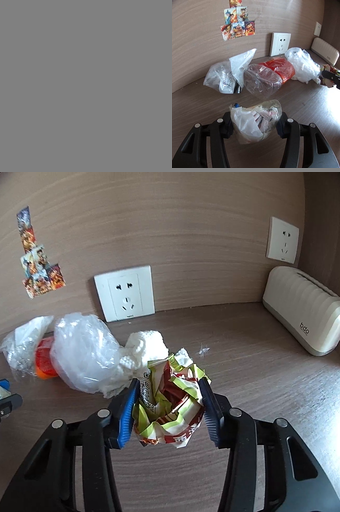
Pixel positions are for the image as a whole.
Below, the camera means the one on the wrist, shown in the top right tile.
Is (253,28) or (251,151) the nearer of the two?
(251,151)

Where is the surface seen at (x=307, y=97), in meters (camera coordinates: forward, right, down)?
(0.156, 0.121, 0.030)

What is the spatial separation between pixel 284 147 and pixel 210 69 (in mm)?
192

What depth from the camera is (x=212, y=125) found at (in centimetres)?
6.1

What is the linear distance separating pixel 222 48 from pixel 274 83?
149 mm

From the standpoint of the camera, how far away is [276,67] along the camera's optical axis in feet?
0.49

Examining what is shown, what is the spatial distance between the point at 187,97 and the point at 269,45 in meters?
0.28

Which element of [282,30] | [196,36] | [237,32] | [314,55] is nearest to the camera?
[196,36]

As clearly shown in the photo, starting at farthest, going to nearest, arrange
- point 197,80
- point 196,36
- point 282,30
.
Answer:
point 282,30 → point 197,80 → point 196,36

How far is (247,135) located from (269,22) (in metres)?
0.25

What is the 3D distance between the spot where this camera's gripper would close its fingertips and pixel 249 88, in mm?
41

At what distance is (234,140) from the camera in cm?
10.1

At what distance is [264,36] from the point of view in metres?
0.20

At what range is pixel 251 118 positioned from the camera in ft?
0.23

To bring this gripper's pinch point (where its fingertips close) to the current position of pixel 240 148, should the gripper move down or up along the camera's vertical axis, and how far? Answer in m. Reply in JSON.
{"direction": "down", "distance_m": 0.061}

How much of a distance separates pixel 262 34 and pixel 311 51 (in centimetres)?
33.8

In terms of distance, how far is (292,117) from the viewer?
0.13 meters

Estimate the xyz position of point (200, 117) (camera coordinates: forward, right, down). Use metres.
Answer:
(0.119, -0.111, 0.066)

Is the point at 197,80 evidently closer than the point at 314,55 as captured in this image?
Yes

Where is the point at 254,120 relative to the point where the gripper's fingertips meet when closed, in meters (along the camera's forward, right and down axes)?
(-0.060, 0.002, -0.004)

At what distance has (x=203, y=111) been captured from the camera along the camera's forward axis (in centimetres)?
13.0

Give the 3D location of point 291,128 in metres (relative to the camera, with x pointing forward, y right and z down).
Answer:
(0.062, 0.033, 0.042)

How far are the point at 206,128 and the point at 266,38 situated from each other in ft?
0.82

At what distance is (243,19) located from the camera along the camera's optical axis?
140mm

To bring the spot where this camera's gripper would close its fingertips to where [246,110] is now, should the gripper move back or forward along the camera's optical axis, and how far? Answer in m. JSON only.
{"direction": "back", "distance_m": 0.049}

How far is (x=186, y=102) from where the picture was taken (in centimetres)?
13.7

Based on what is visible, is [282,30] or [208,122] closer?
[208,122]
